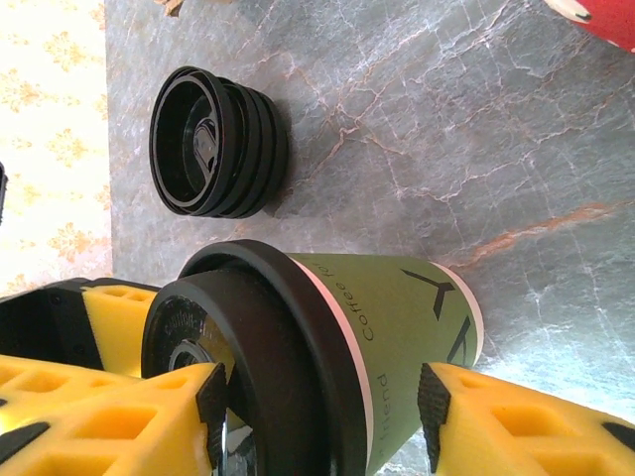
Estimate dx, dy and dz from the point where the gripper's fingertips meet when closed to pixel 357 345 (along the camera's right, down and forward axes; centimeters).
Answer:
(0.9, -0.8, 0.3)

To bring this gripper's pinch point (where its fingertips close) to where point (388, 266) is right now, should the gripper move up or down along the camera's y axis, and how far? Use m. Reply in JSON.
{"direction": "up", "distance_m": 0.024}

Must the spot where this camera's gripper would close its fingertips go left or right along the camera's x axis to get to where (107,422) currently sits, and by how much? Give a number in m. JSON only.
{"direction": "left", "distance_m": 0.039}

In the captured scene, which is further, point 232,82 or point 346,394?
point 232,82

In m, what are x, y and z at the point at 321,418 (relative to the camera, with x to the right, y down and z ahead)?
(0.000, 0.042, 0.088)

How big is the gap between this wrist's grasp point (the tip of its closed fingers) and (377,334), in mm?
20

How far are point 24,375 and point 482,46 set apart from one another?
0.203 m

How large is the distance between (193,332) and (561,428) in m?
0.089

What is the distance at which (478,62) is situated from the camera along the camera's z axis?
0.167 metres

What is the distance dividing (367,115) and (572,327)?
0.457 ft

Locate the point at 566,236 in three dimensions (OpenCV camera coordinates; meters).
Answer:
(0.093, 0.001, 0.146)

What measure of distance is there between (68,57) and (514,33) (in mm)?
649

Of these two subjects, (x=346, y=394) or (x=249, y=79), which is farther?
(x=249, y=79)

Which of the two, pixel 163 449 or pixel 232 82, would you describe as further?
pixel 232 82

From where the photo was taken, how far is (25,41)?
542mm

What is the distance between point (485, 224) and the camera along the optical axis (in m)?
0.168

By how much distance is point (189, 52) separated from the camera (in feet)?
1.178

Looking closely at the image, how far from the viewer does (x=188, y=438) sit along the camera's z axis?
6.9cm

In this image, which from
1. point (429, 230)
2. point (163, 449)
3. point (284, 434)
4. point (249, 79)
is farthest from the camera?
point (249, 79)

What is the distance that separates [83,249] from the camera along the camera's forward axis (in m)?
0.594

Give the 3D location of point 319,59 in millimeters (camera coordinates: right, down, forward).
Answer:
(-1, -107, 237)

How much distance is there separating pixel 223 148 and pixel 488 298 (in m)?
0.153

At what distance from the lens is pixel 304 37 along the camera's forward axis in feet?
0.808

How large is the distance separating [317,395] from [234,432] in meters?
0.021

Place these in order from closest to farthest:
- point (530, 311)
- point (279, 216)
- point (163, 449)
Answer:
point (163, 449) < point (530, 311) < point (279, 216)

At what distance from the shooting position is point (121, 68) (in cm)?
49.3

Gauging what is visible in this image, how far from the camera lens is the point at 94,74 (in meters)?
0.601
